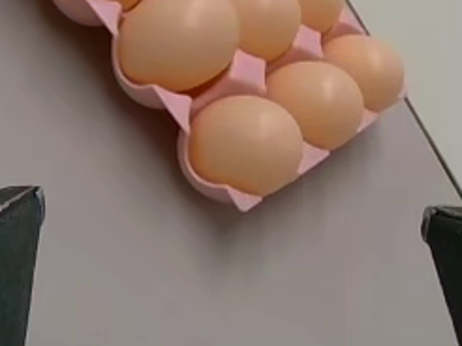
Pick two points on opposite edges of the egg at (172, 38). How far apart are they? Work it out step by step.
True size ≈ 4.5 cm
Edge pixels: (117, 38), (237, 38)
Size in the image = 237 - 117 = 120 px
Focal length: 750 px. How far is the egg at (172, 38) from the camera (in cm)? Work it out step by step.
Depth = focal length · true size / size in the image = 750 · 4.5 / 120 = 28.1 cm
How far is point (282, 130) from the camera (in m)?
0.27
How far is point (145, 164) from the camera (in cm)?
28.1
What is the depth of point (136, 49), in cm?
27.0
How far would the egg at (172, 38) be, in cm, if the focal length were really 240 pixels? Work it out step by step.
Depth = focal length · true size / size in the image = 240 · 4.5 / 120 = 9.0 cm
